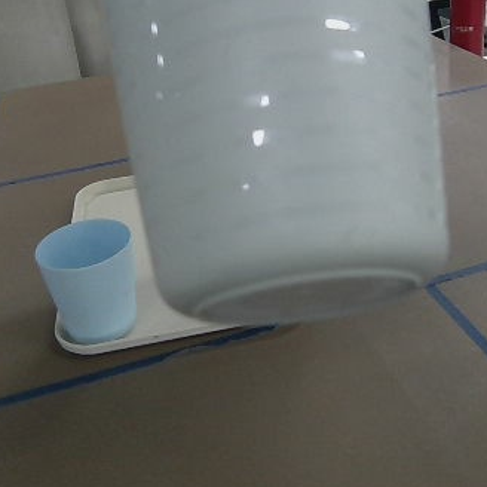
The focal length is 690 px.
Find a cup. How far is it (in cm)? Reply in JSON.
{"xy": [95, 299], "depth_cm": 54.3}
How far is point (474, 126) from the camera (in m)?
0.912
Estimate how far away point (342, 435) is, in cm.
46.7
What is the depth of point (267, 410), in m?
0.492
